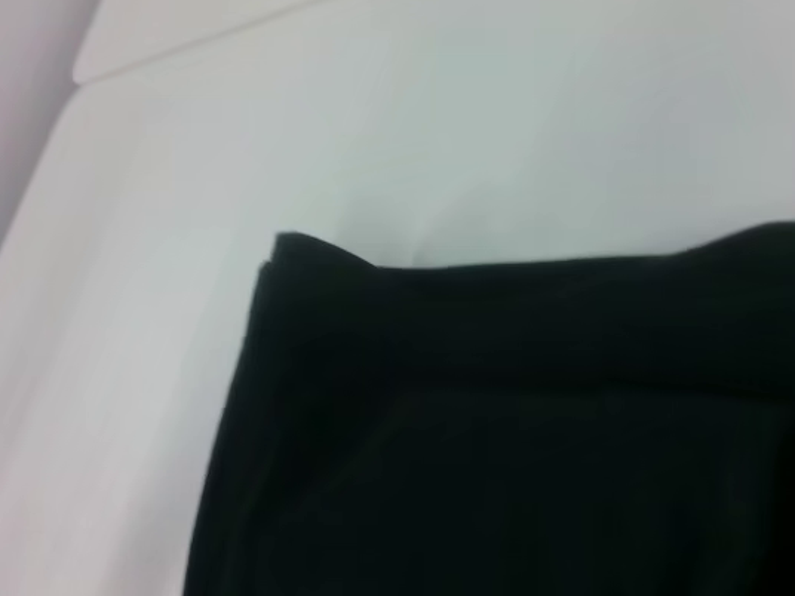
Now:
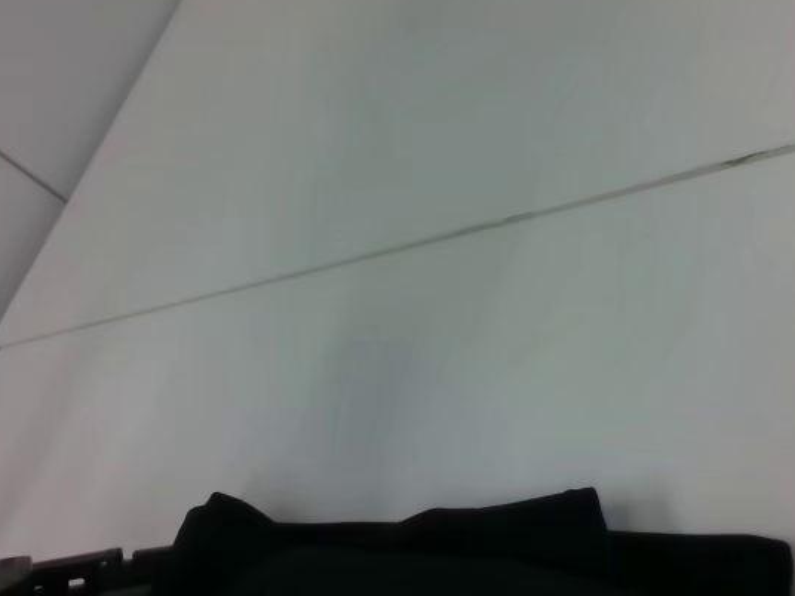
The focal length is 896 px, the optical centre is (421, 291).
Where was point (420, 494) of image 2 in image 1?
[715, 210]
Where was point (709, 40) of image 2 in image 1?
out of view
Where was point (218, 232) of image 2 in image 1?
out of view
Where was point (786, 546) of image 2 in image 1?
out of view
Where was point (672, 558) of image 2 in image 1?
out of view
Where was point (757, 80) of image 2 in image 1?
out of view
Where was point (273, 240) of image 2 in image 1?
out of view
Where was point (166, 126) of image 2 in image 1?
out of view
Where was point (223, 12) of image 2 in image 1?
out of view
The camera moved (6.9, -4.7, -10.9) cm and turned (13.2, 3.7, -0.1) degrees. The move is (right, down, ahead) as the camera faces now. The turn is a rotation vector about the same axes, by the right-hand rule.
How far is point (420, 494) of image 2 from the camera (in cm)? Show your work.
Same point in image 1: (715, 210)
Lens distortion: small
Without the rotation = (715, 210) rotated by (-13.2, -3.7, 0.1) degrees = (653, 418)
Parallax in x = 653 - 420 = 233 px
Pixels from centre = 653 - 421 = 232 px
Depth = (focal length * move right - pixels from centre * move ahead) / parallax = (896 * 6.9 - 232 * (-10.9)) / 233 = (6182.4 - (-2528.8)) / 233 = 8711.2 / 233 = 37.4 cm
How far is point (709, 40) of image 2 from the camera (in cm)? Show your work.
Same point in image 1: out of view, so can't triangulate
Depth by eye: about 42.3 cm
